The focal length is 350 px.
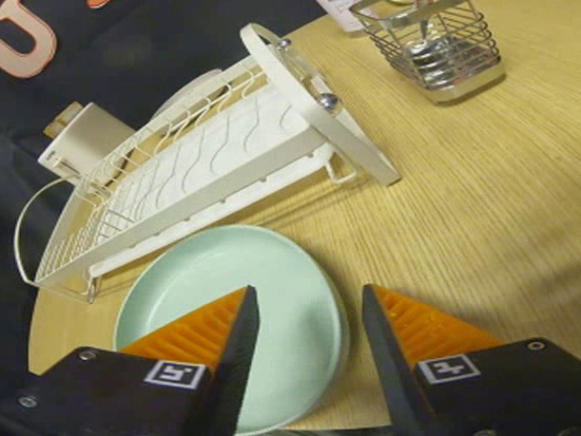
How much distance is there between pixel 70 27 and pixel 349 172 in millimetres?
843

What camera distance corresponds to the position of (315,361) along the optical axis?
0.173 metres

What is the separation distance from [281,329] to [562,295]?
0.156 m

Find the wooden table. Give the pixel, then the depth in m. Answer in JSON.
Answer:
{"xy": [561, 183], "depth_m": 0.145}

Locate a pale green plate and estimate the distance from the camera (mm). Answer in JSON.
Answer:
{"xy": [294, 323], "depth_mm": 197}

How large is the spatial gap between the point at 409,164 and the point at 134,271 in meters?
0.310

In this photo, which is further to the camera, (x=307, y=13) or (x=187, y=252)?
(x=307, y=13)

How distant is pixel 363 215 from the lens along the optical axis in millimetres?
219

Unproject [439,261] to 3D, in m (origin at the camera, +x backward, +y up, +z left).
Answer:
(-0.172, -0.028, -0.079)

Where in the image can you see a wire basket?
(438, 43)

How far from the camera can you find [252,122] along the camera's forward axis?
1.255ft

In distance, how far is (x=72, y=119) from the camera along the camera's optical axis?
579 millimetres

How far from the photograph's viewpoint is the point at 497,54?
0.628 feet

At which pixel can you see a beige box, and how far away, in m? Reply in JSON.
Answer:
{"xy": [82, 139], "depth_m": 0.562}

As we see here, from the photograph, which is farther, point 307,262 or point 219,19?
point 219,19

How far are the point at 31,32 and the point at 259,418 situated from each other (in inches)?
40.46

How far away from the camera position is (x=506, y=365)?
0.223 ft

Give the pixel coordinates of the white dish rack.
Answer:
(213,172)

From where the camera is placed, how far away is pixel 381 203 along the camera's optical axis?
216mm

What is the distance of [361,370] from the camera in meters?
0.163

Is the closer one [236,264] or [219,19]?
[236,264]

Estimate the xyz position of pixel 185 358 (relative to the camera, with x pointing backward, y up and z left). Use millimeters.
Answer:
(-92, -49, 31)
